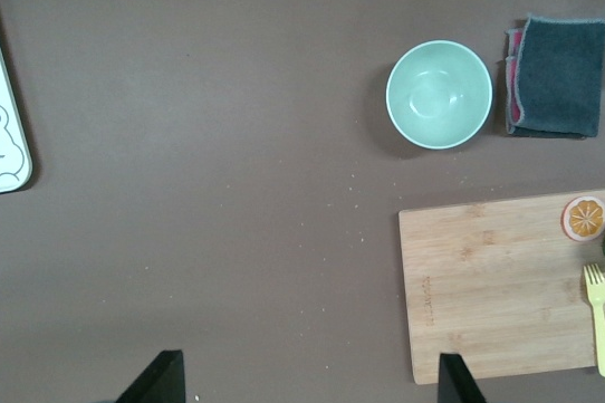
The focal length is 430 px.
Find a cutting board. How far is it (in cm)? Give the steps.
Location: (496, 296)
Endpoints: (527, 197), (544, 371)
Apparent size = sqrt((544 - 527)^2 + (371 - 197)^2) = 175 px
Real size ≈ 23.7 cm
Distance = focal length * real size / apparent size = 430 * 23.7 / 175 = 58.2 cm
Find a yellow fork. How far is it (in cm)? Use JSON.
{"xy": [598, 293], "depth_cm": 54.9}
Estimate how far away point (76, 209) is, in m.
0.565
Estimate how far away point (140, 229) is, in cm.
56.8
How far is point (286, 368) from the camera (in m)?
0.595
